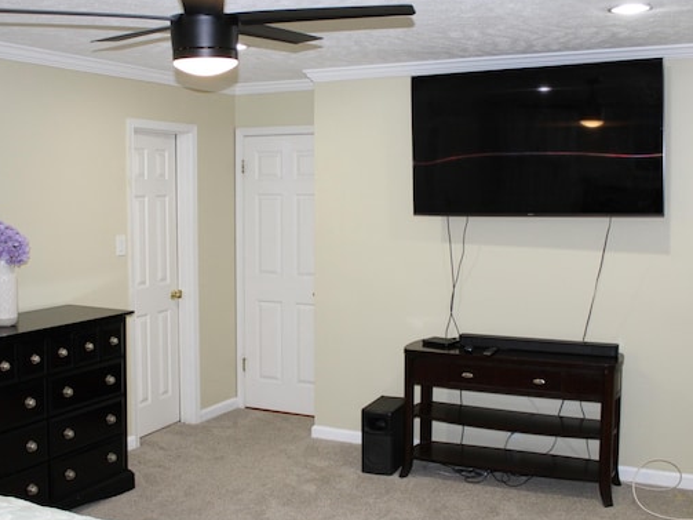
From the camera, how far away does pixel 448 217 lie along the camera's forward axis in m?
4.95

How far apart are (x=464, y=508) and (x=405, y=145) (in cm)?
213

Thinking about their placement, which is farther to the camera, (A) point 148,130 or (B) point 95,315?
(A) point 148,130

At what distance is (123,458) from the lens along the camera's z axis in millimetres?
4392

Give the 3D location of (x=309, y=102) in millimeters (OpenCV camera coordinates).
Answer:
(-259, -1090, 5708)

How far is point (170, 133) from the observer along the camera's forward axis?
545 cm

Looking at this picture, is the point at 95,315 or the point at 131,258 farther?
the point at 131,258

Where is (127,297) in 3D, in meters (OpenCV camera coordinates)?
(-1.36, 0.23, 5.08)

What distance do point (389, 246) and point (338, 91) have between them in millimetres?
1023

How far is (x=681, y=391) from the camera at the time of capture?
4.50 metres

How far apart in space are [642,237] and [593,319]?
0.52 metres

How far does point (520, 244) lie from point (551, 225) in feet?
0.69

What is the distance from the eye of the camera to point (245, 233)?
6.02 meters

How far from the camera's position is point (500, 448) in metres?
4.83

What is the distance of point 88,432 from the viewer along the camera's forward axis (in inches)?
164

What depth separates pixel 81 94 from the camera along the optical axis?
467cm

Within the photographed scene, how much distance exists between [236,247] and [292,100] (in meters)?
1.15

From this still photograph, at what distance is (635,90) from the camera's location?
4.30 metres

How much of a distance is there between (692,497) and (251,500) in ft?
7.57

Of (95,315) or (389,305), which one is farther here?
(389,305)

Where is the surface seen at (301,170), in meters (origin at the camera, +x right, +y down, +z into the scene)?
(-0.32, -0.63, 5.82)
